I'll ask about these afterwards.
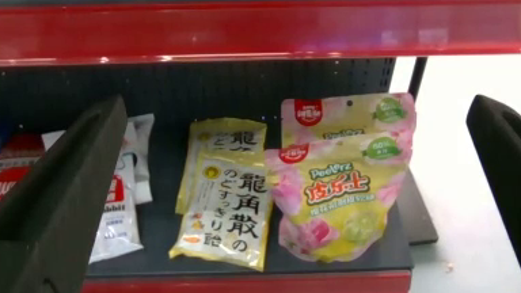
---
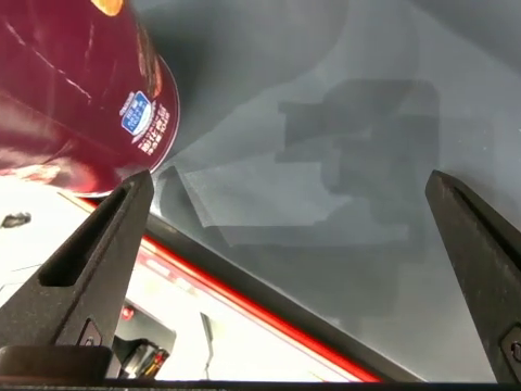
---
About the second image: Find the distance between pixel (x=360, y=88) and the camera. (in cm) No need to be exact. Around 15 cm.
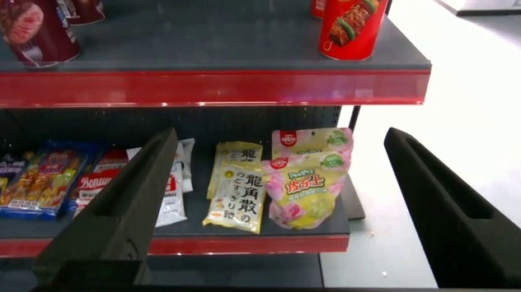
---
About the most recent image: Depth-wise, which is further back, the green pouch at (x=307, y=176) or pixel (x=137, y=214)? It would be the green pouch at (x=307, y=176).
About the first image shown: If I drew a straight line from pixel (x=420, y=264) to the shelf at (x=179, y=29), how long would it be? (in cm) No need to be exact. They're about 103 cm apart.
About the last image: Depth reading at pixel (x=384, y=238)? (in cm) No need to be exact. The camera is 111 cm from pixel (x=384, y=238).
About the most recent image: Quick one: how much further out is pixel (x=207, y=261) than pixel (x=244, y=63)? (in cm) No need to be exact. Something like 64 cm.
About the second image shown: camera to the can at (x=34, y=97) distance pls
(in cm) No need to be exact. That's 8 cm.
